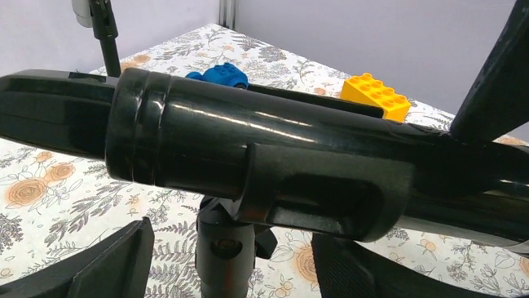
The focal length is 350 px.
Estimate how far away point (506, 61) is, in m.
0.11
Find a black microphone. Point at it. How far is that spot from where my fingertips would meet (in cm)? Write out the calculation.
Where the fingertips would meet: at (229, 224), depth ≈ 14.9 cm
Black microphone: at (318, 168), depth ≈ 8.9 cm
Ahead = object depth - fingertip depth = 8.9 - 14.9 = -6.0 cm
Right of the fingertips ≈ 2.3 cm
Down from the fingertips ≈ -2.2 cm
Straight-line distance = sqrt(ahead^2 + right^2 + down^2) = sqrt((-6.0)^2 + 2.3^2 + (-2.2)^2) = 6.8 cm
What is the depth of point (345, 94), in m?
0.38
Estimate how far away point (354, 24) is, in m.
0.62
